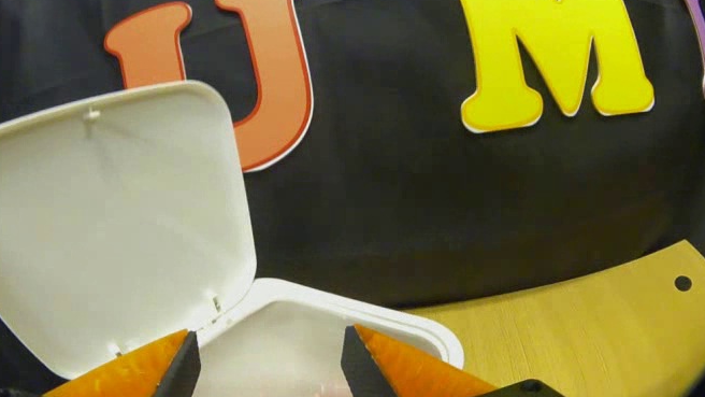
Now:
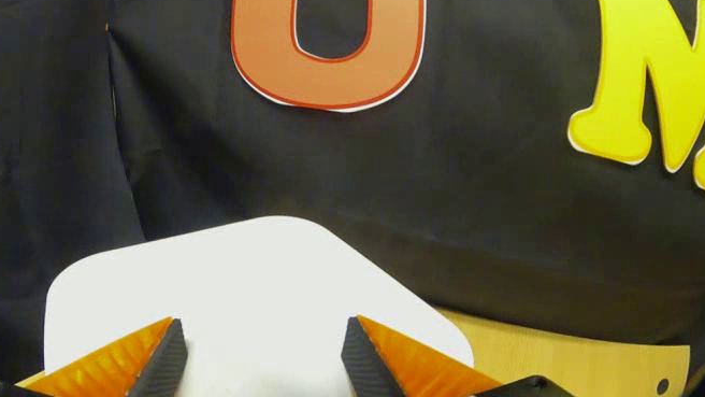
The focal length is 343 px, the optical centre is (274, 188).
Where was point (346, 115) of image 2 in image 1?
[262, 171]
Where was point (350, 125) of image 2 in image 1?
[269, 178]
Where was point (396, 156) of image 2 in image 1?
[319, 192]
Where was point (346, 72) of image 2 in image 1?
[251, 132]
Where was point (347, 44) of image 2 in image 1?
[244, 105]
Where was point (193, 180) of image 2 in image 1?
hidden
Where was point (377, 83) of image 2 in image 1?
[282, 133]
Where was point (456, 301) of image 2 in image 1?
[424, 297]
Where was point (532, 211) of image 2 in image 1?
[459, 198]
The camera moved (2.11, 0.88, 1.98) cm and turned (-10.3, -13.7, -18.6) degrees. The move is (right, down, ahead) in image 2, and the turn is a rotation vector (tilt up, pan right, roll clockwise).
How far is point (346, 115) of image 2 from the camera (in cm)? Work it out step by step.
In image 1: (262, 171)
Lens distortion: too large to triangulate
Depth: about 39.6 cm
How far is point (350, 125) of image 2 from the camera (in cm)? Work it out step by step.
In image 1: (269, 178)
Lens distortion: too large to triangulate
Depth: about 39.8 cm
